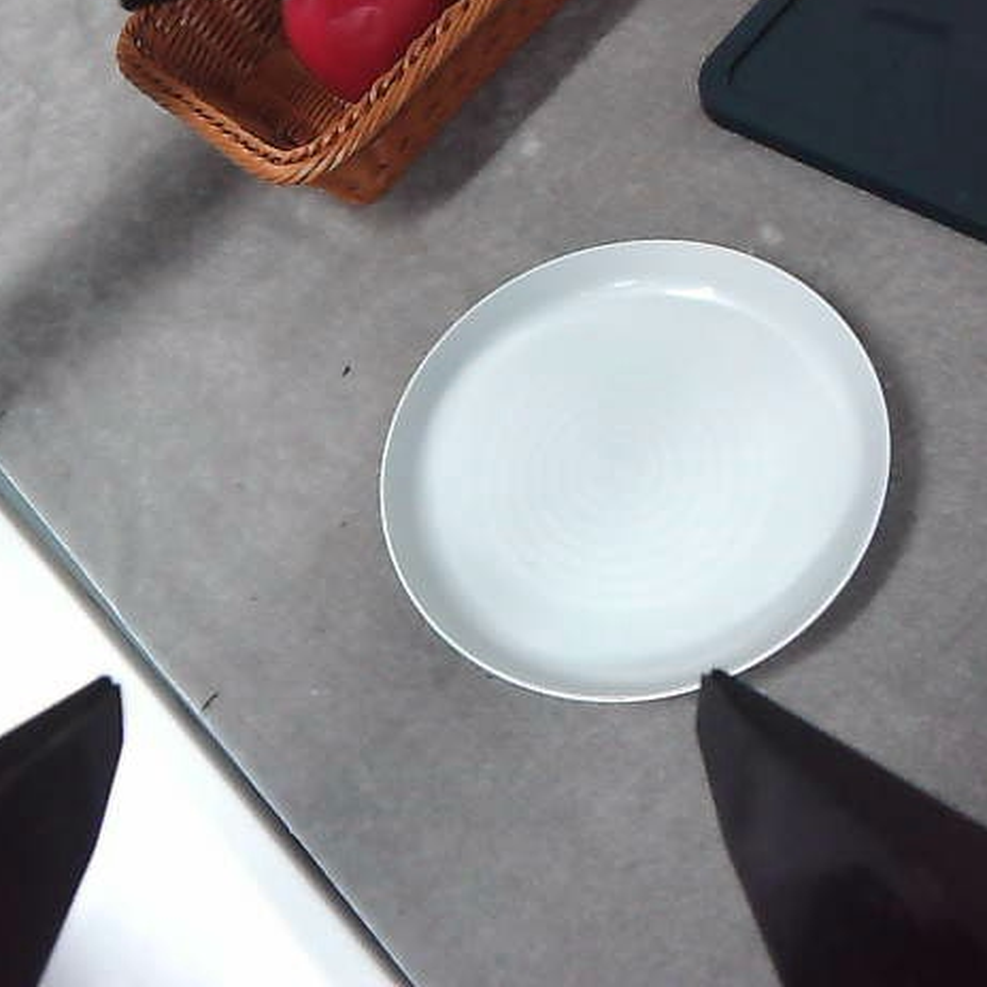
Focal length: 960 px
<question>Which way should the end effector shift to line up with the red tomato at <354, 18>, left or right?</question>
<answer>left</answer>
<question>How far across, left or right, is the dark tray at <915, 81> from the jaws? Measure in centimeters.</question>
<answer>20.1 centimeters to the right</answer>
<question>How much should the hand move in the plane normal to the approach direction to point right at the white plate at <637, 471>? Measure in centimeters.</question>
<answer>8.6 centimeters to the right and 5.9 centimeters down</answer>
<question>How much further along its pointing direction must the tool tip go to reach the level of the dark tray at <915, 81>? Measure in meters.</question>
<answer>~0.310 meters</answer>
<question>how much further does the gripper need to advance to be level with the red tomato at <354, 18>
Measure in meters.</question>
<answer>~0.382 meters</answer>
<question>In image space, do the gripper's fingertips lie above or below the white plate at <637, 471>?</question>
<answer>below</answer>
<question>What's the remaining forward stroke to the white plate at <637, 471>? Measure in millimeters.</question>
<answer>~236 millimeters</answer>
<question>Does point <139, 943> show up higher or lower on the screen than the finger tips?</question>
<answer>lower</answer>
